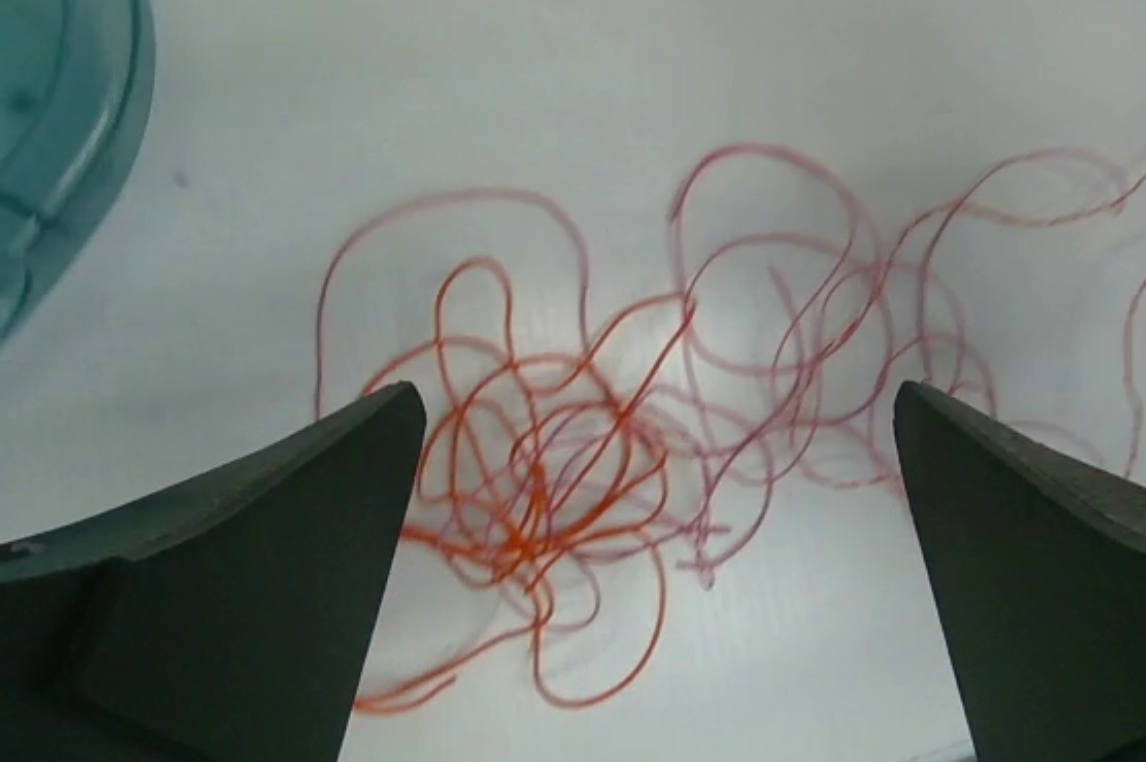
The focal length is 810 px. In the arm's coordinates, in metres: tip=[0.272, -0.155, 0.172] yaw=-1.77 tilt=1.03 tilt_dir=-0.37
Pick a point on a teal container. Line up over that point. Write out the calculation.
Teal container: at (75, 15)
Going straight down, the gripper lands at: (546, 403)
Gap right in the image ≈ -0.127 m
Gap up in the image ≈ 0.093 m
Image right, in the arm's axes = (cos(yaw), sin(yaw)) = (cos(-1.77), sin(-1.77)) = (-0.198, -0.980)
Image up, in the arm's axes = (-sin(yaw), cos(yaw)) = (0.980, -0.198)
Move = gap right × image right + gap up × image up = -0.127 × (-0.198, -0.980) + 0.093 × (0.980, -0.198) = (0.116, 0.106) m
Target = tip + move = (0.272, -0.155) + (0.116, 0.106) = (0.388, -0.049) m
Length of the move = √(0.116² + 0.106²) = 0.157 m
Lined up to begin with (within 0.02 m)? 0.157 ≥ 0.02, so no
